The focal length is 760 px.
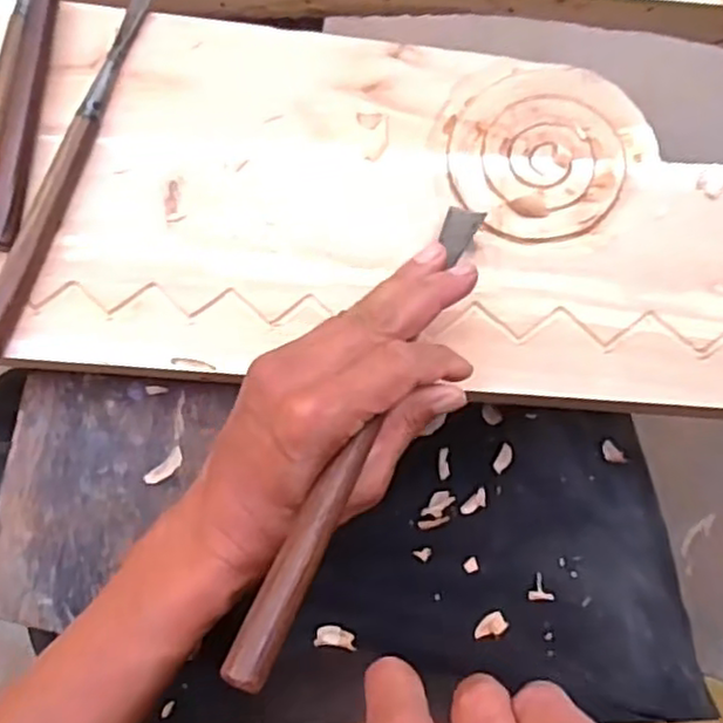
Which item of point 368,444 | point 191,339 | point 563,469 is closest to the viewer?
point 368,444

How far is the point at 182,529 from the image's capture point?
1.159 ft

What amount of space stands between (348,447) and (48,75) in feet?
0.949

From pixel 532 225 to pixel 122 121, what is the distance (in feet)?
0.781

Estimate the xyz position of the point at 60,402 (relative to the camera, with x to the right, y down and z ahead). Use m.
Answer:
(-0.196, 0.027, 0.471)

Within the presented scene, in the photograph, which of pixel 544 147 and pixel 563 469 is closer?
pixel 544 147

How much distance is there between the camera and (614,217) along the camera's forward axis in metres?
0.423

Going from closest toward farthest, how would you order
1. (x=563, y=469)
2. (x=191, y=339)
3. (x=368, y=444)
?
(x=368, y=444) → (x=191, y=339) → (x=563, y=469)

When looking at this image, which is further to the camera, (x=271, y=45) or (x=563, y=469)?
(x=563, y=469)

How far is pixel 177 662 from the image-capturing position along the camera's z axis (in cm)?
33.2

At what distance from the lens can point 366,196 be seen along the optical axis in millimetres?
425

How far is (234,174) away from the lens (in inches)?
16.94

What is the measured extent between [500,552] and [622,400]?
13.3cm

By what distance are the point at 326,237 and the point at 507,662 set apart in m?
0.274

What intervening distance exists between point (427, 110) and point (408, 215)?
0.060 m

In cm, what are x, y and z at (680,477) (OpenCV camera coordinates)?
(39.6, 14.9, 99.9)

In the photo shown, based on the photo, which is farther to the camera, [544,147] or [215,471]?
[544,147]

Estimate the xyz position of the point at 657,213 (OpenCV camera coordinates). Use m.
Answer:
(0.155, -0.077, 0.425)

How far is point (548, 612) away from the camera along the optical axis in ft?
1.512

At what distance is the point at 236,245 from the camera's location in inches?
16.55

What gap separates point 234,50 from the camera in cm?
44.2

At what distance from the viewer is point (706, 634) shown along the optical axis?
3.189 feet

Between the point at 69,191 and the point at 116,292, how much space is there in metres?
0.065
